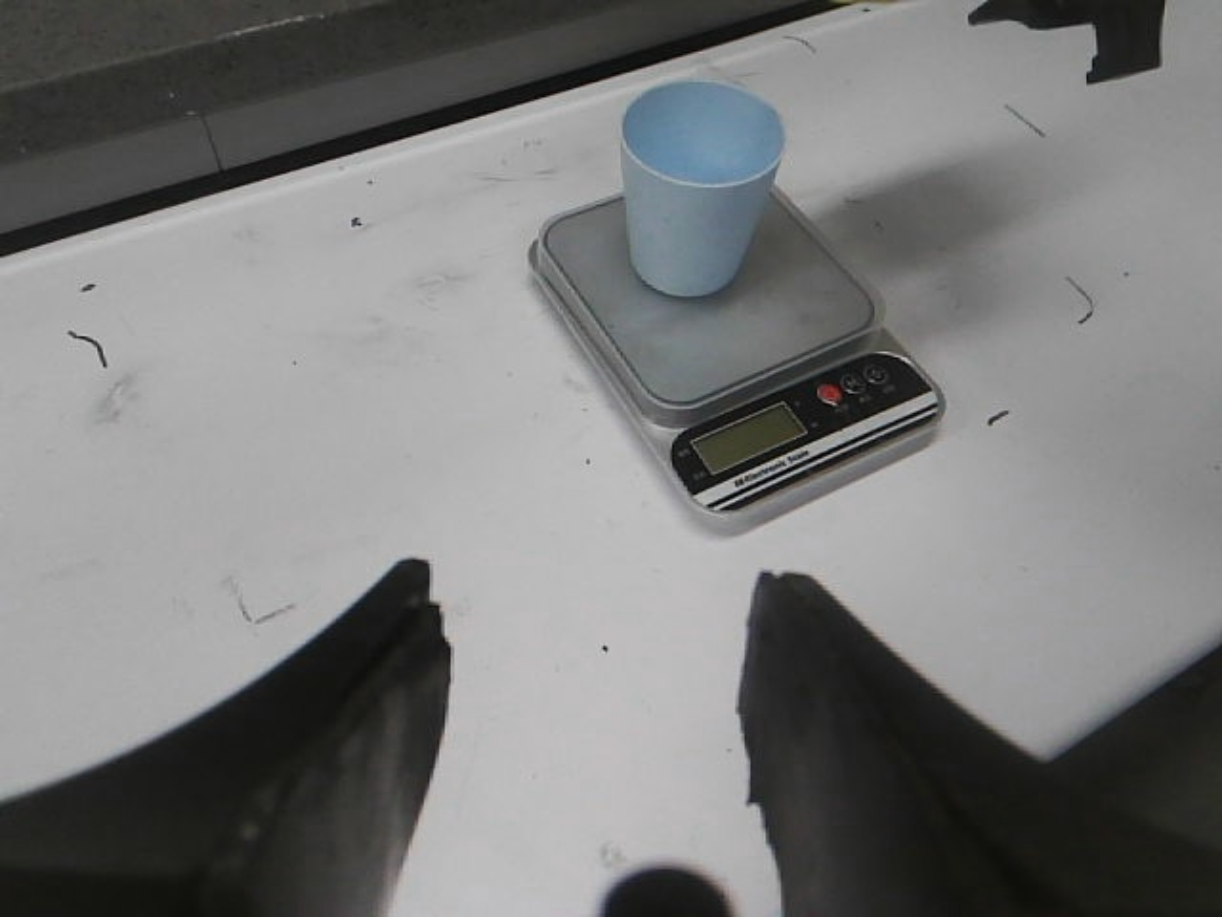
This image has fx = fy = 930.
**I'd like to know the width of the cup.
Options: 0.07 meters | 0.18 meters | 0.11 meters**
0.07 meters

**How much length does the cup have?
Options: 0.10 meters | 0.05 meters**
0.10 meters

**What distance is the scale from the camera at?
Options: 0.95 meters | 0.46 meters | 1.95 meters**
0.46 meters

